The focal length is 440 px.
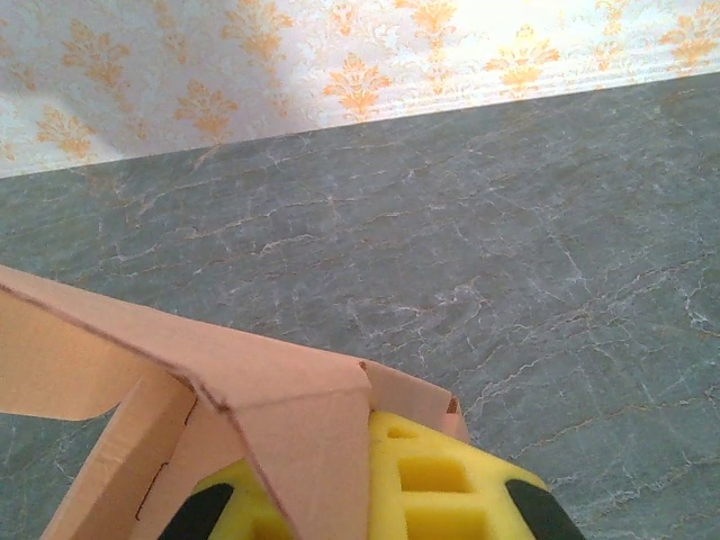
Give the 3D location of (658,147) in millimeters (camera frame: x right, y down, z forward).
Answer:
(220, -89, 326)

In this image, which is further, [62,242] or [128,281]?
[62,242]

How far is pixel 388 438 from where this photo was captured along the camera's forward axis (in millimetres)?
78

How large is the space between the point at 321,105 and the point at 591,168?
0.771ft

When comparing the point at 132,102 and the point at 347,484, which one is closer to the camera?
the point at 347,484

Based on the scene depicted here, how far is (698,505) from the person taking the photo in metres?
0.18

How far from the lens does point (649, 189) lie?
298 millimetres

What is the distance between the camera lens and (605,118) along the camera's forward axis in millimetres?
360

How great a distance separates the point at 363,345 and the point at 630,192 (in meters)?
0.21

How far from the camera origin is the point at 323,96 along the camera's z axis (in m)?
0.40

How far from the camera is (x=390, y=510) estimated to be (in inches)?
2.26

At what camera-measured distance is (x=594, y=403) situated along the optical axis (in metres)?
0.21

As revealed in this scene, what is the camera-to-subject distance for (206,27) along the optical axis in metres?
0.35

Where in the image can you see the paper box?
(270, 388)

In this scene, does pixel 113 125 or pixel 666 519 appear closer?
pixel 666 519

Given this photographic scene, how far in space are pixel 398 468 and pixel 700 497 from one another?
18.2 centimetres

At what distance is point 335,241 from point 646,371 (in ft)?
0.66

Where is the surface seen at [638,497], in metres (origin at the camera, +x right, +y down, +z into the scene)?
(0.114, 0.096, 0.181)
